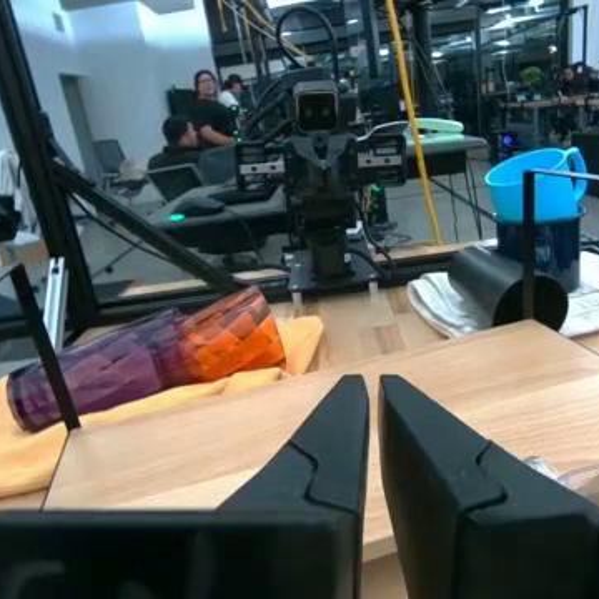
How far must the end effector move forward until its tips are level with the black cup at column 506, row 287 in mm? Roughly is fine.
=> about 387mm
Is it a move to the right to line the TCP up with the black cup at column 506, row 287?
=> yes
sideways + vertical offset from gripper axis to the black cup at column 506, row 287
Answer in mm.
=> 159mm right / 110mm down
